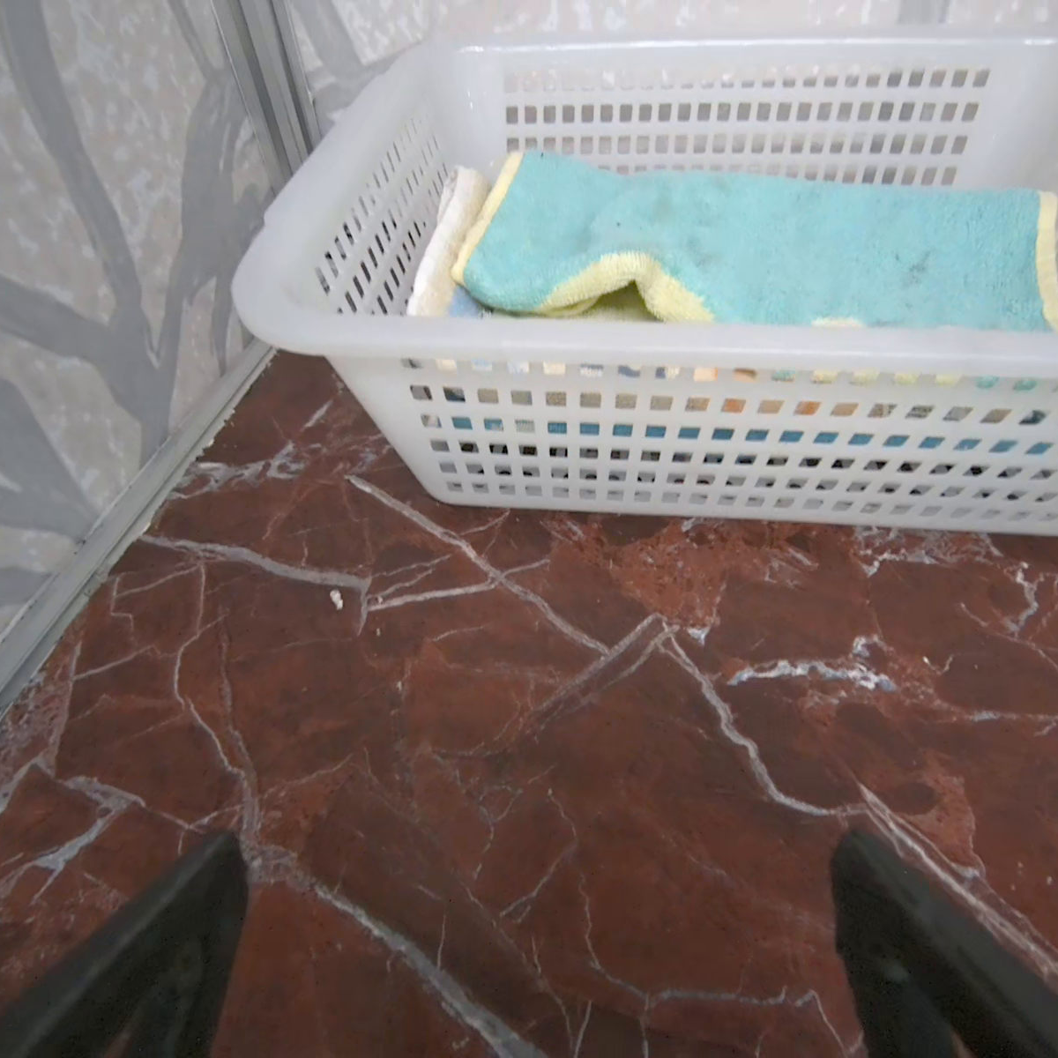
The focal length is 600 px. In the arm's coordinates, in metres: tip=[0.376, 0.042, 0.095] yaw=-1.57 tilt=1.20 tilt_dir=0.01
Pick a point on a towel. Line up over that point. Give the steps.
Towel: at (738, 248)
Going straight down, the gripper lands at: (546, 965)
Error right in the picture: about 0.096 m
Error up in the picture: about 0.248 m
Picture right, in the arm's axes = (cos(yaw), sin(yaw)) = (cos(-1.57), sin(-1.57)) = (0.001, -1.000)
Picture up, in the arm's axes = (-sin(yaw), cos(yaw)) = (1.000, 0.001)
Move = error right * picture right + error up * picture up = 0.096 * (0.001, -1.000) + 0.248 * (1.000, 0.001) = (0.248, -0.096) m
Target = tip + move = (0.376, 0.042) + (0.248, -0.096) = (0.624, -0.054) m
Length of the move = sqrt(0.248^2 + (-0.096)^2) = 0.266 m
Lined up before moving (within 0.02 m)? 0.266 >= 0.02, so no
